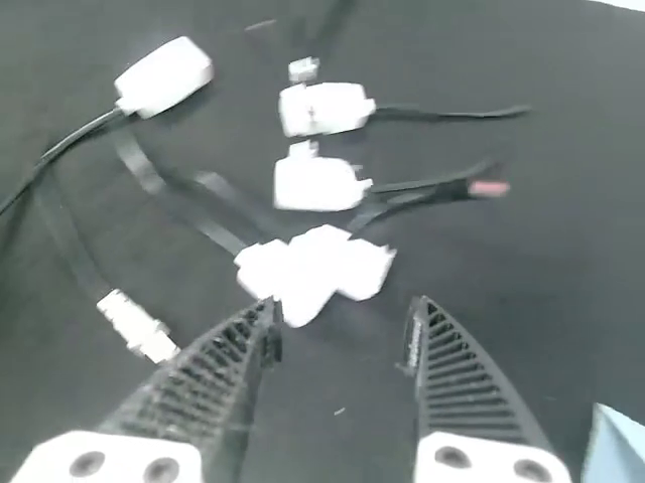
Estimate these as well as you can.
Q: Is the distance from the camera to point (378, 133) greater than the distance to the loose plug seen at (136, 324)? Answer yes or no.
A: Yes.
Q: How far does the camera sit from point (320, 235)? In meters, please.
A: 0.28 m.
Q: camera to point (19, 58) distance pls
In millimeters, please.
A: 300 mm.
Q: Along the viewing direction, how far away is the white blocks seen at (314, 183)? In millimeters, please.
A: 295 mm.
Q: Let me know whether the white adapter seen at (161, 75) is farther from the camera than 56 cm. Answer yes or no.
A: No.
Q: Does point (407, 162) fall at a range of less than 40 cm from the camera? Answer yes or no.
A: Yes.
